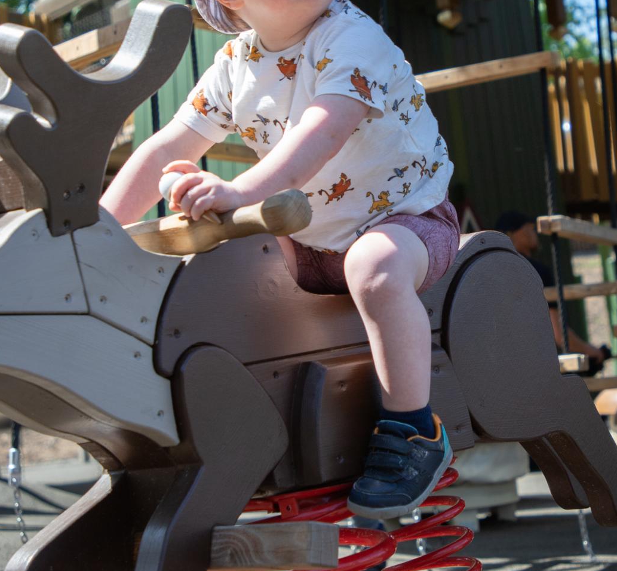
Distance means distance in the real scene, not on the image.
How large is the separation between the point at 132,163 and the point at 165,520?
2.35 feet

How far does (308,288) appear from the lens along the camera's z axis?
2.16 m

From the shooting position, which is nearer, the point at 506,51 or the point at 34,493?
the point at 34,493

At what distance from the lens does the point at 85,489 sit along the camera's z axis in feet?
27.6

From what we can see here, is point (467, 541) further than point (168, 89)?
No

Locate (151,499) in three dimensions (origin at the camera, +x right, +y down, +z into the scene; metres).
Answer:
(-0.24, 0.32, 1.87)

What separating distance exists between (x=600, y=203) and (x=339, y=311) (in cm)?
1041

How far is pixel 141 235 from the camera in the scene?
75.7 inches

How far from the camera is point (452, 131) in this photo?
413 inches

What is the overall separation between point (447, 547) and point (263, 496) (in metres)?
0.51

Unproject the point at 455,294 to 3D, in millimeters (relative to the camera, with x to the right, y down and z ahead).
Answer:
(257, 16, 2155)

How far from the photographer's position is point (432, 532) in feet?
7.31

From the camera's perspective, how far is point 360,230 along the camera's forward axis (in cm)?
208

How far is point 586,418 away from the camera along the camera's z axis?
2.41 m

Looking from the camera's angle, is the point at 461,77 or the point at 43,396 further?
the point at 461,77

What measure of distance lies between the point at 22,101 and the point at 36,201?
0.93 ft

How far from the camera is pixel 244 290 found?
1.88 meters

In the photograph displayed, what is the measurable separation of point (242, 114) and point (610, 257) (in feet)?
49.6

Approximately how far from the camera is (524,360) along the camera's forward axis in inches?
89.8

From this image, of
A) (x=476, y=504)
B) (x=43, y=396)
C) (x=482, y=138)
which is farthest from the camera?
(x=482, y=138)

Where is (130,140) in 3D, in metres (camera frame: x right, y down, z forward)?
(-1.52, -1.24, 10.42)

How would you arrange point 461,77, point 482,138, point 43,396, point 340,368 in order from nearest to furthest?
point 43,396, point 340,368, point 461,77, point 482,138

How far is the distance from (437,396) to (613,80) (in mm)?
4311
